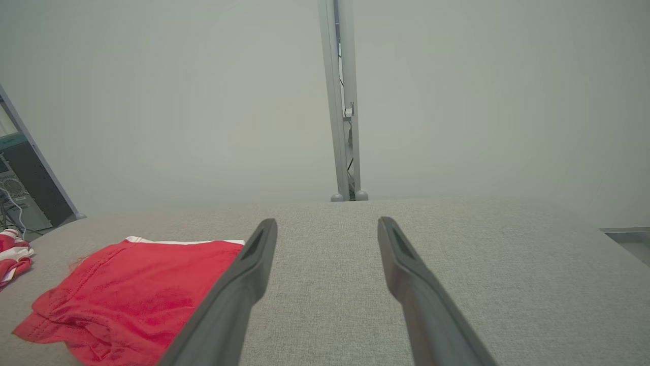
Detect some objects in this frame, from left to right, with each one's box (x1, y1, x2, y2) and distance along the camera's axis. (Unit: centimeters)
red cloth: [13, 240, 242, 366], 23.5 cm
gray metal post: [317, 0, 350, 201], 66.0 cm
gray metal post: [338, 0, 368, 201], 57.4 cm

